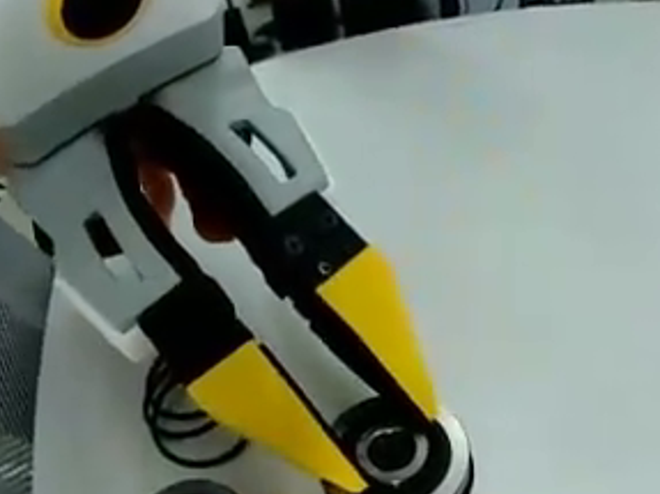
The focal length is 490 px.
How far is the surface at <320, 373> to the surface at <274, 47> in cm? 343.6 cm.
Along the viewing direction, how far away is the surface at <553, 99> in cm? 33.5 cm.
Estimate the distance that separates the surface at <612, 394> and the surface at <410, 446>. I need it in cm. 7.5 cm.
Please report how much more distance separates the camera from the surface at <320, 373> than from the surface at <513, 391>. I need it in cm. 2.3 cm.
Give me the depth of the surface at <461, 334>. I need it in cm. 17.4 cm.
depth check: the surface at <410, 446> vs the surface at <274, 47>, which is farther The surface at <274, 47>.
